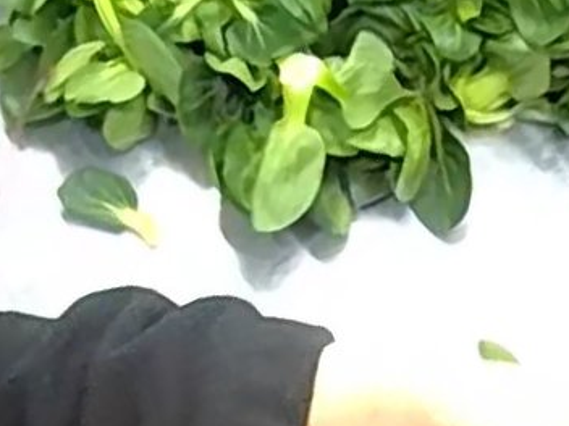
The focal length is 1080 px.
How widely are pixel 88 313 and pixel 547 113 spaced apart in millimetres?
403

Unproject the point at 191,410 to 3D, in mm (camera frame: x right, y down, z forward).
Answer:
(-30, 64, 356)

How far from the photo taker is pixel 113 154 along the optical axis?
721 mm

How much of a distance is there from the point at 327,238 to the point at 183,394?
32.1cm

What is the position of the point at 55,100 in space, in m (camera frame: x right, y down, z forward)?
(-0.150, -0.074, 0.702)

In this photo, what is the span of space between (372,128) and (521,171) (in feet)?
0.38

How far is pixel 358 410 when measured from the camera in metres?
0.36

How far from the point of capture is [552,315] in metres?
0.67

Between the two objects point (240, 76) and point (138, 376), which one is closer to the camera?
point (138, 376)

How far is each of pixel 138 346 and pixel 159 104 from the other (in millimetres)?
356

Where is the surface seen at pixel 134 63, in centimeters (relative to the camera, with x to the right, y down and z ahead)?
(-9.6, -9.6, 68.8)

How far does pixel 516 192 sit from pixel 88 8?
0.31 metres

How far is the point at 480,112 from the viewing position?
27.18 inches

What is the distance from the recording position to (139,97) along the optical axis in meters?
0.70

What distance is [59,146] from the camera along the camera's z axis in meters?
0.73

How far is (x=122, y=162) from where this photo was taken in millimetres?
721

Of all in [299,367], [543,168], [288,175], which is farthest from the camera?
[543,168]

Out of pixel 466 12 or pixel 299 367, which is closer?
pixel 299 367

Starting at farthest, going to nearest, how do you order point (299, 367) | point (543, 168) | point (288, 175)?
point (543, 168) > point (288, 175) > point (299, 367)

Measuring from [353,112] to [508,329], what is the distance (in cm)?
16.8

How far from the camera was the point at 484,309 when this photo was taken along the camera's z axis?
2.272 feet

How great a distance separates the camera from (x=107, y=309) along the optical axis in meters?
0.40

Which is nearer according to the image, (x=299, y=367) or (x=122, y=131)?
(x=299, y=367)
